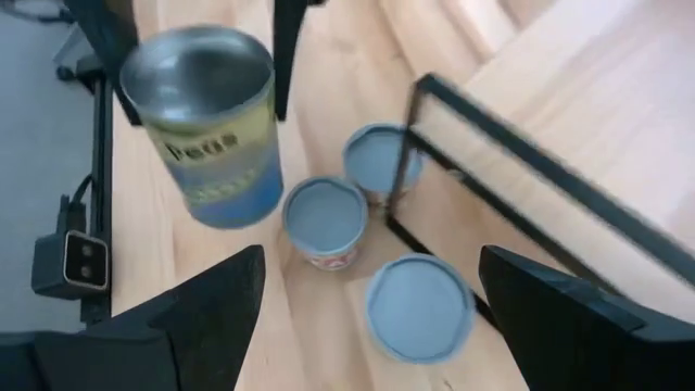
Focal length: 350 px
If you stretched a string from the surface at 571,333 straight to the surface at 590,148, how long would it be? I need it in meters. Answer: Straight line: 0.146 meters.
Depth reading at the surface at 269,367? I need it in meters. Answer: I'd estimate 0.273 meters.
depth from camera for the surface at 656,248
I need it in meters. Answer: About 0.119 meters.
how far away is the surface at 590,148 from the camera in this shot
I need it in meters. Answer: Depth: 0.180 meters.
Determine whether the surface at 571,333 is positioned farther from the camera than the surface at 163,49. Yes or no? Answer: no
Between the surface at 428,86 and the surface at 102,126, which is further from where the shot was taken? Answer: The surface at 102,126 is deeper.
